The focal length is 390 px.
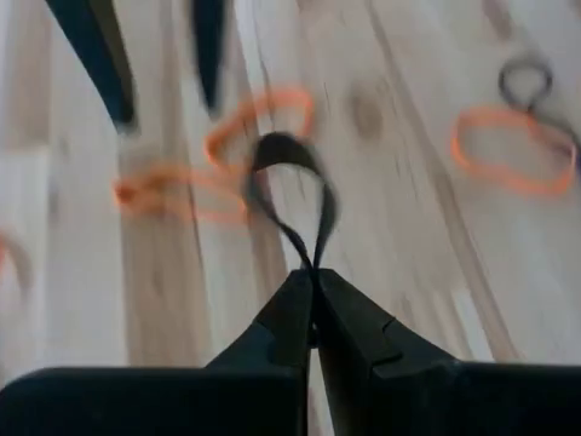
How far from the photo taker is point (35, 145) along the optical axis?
0.24 meters

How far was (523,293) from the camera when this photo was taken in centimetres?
19.8

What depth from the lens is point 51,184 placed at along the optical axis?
231mm

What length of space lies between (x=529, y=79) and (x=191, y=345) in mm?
251

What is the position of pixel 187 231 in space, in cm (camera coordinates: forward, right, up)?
(21.6, -5.8, -0.8)

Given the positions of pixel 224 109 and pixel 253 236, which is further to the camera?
pixel 224 109

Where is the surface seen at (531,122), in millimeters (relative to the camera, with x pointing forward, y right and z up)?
(232, 141, 55)

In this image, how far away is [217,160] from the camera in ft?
0.76

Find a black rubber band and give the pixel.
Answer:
(288, 182)

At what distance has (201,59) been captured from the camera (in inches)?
4.68

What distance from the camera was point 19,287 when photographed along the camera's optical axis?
0.21 metres

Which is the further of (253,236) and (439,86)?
(439,86)

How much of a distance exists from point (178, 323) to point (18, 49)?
234 millimetres

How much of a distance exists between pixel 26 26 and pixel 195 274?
235 mm

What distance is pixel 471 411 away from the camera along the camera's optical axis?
37mm

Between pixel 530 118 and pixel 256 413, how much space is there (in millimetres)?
256

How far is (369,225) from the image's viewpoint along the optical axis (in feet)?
0.70
